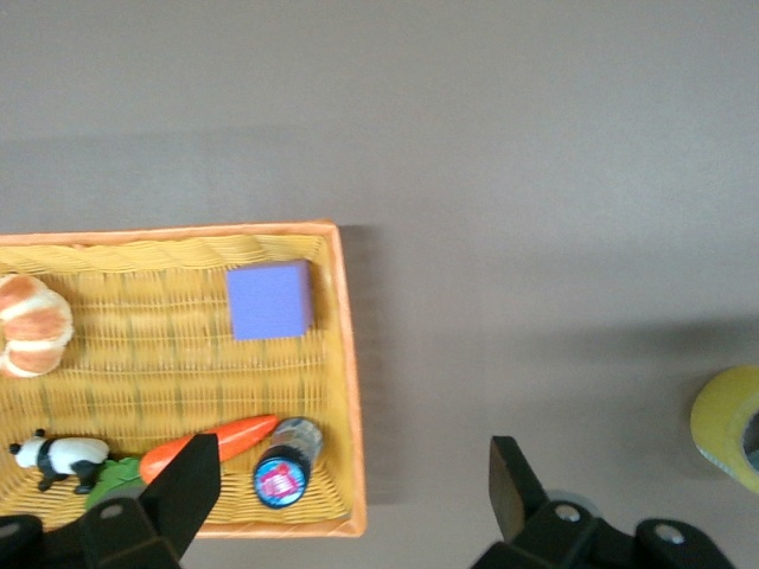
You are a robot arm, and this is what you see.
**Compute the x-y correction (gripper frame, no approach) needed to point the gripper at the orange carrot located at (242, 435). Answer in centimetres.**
left: 12.6, down: 10.3

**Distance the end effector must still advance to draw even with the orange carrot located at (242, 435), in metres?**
0.270

